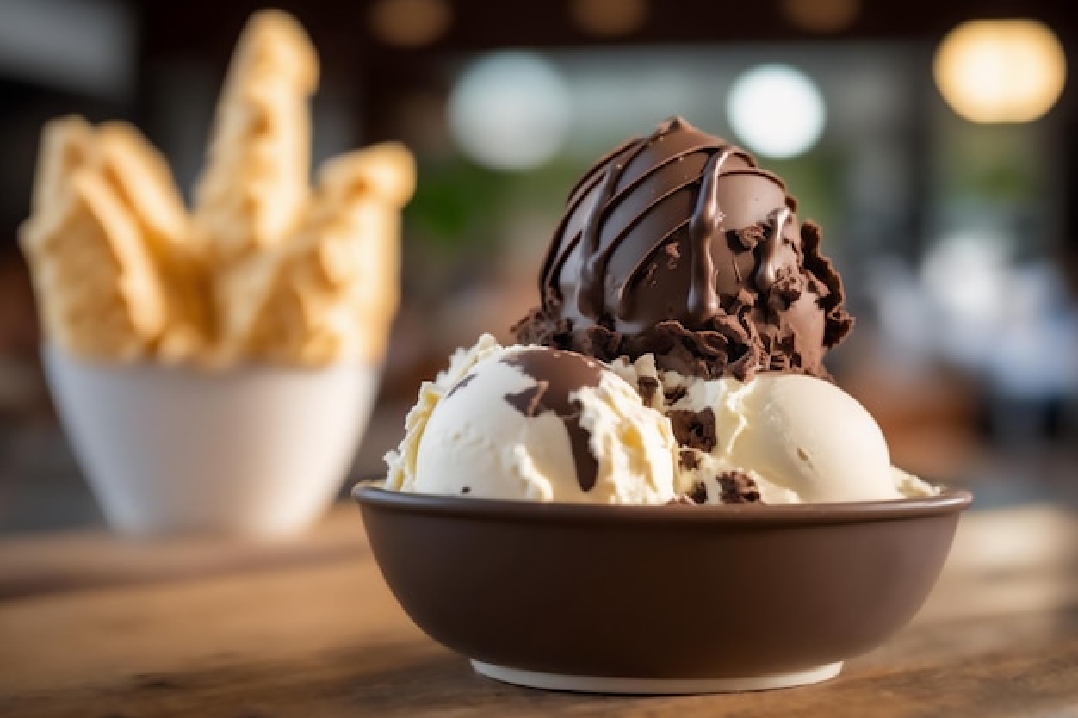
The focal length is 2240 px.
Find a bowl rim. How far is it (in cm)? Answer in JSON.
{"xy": [662, 510], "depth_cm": 44.4}
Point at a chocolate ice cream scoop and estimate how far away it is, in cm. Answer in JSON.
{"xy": [689, 266], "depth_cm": 50.1}
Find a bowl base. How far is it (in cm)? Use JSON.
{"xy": [655, 682], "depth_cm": 46.5}
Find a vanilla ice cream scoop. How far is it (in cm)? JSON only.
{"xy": [543, 433], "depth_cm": 46.3}
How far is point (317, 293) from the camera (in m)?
0.722
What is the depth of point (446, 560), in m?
0.464
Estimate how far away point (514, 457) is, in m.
0.461
